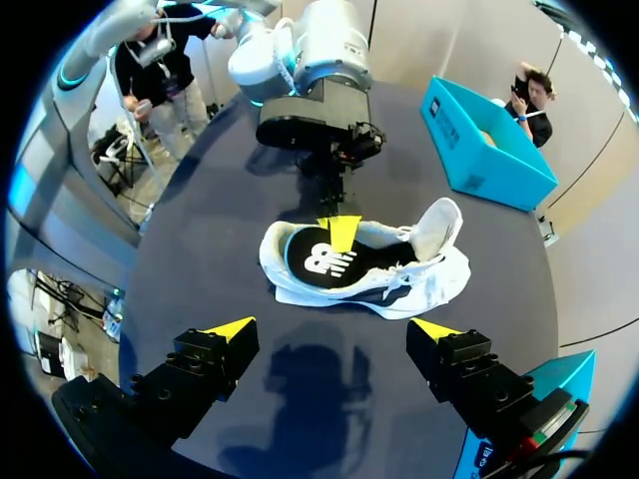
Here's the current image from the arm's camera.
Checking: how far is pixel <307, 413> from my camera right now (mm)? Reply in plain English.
Close to 213 mm.
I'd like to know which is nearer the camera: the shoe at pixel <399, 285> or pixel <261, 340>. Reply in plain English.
It's the shoe at pixel <399, 285>.
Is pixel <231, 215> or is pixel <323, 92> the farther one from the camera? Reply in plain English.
Pixel <231, 215> is further.
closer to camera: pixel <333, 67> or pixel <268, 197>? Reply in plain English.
That's pixel <333, 67>.
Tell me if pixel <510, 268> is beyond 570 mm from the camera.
Nope.
